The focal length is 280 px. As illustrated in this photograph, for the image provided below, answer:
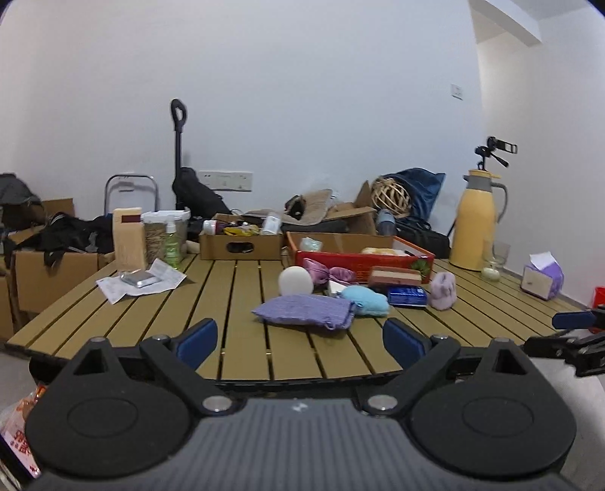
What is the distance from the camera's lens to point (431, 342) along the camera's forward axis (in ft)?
0.320

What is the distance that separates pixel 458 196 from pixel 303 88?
1.053 m

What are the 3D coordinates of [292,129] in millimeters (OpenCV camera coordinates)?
(-40, -573, 1227)

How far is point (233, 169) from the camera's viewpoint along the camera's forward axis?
122.7cm

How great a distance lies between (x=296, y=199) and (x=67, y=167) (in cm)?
121.0

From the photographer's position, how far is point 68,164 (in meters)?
1.031

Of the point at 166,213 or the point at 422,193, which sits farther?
the point at 422,193

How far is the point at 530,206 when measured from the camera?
5.918ft

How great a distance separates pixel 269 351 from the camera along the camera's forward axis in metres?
0.339

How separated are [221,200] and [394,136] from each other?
0.919 m

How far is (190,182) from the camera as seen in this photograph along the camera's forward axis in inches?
39.36

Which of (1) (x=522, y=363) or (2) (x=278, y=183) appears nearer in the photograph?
(1) (x=522, y=363)

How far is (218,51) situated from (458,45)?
1.470m

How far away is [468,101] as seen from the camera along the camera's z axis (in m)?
1.329

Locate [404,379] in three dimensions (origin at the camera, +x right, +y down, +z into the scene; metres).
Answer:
(0.029, 0.035, 0.069)

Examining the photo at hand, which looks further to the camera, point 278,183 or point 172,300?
point 278,183

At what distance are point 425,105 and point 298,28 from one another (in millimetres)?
793

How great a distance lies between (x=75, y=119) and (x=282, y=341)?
4.999ft

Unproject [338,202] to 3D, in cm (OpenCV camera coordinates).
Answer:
(17.2, -23.3, 128.7)

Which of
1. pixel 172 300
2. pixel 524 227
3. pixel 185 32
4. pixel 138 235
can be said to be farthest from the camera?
pixel 524 227

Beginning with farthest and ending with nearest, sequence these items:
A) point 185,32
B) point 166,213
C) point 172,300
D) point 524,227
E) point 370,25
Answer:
point 524,227 > point 370,25 > point 185,32 > point 166,213 > point 172,300

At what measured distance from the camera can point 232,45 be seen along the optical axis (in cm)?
106.5

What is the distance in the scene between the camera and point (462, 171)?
1418mm
